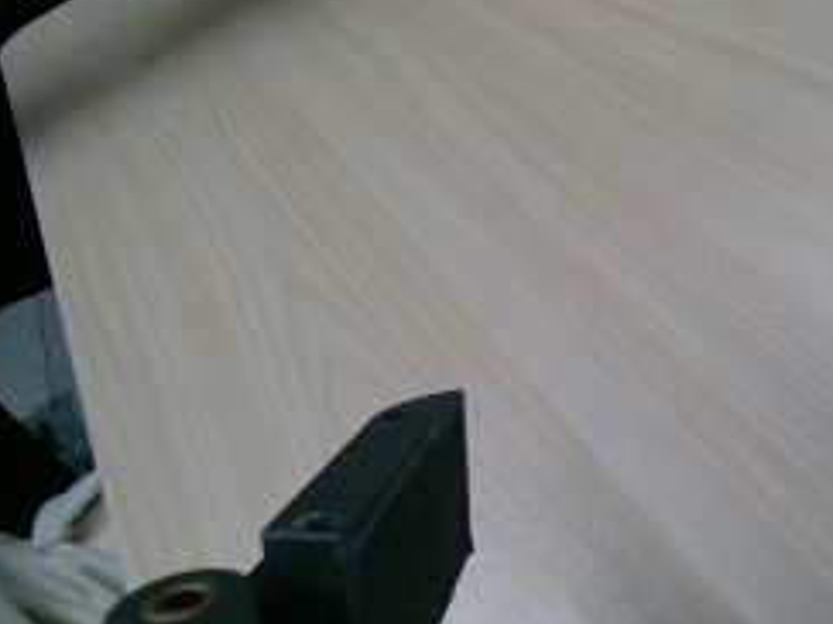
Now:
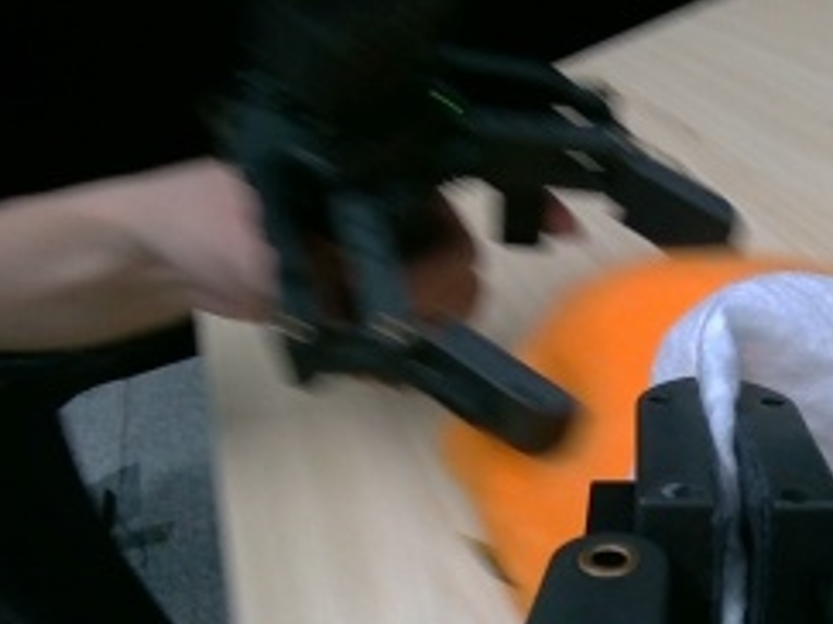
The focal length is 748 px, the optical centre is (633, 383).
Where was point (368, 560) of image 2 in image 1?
[193, 292]
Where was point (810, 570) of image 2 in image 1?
on the gripper
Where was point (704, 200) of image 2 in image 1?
moved
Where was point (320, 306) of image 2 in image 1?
moved
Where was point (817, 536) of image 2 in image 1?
on the gripper
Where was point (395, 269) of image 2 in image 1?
out of view
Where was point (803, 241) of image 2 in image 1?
out of view
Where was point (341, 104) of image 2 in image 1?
out of view
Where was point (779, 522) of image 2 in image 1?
on the gripper
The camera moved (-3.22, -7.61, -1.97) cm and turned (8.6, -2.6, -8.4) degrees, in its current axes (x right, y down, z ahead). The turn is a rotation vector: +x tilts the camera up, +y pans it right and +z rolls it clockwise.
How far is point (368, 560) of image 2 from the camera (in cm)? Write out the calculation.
Same point in image 1: (193, 292)
Lens distortion: small
Corrected for the turn = (193, 292) rotated by (-8.6, 2.6, 8.4) degrees = (252, 347)
Disparity in y = 347 - 560 = -213 px
Pixels from centre = 347 - 383 = -36 px
Depth = (focal length * move down - pixels from centre * move ahead) / disparity = (748 * (-7.61) - (-36) * (-1.97)) / (-213) = (-5692.28 - 70.92) / (-213) = -5763.2 / (-213) = 27.1 cm
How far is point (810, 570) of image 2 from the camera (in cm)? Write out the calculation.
Same point in image 1: it moves with the camera, so can't triangulate
Depth ≈ 7.5 cm
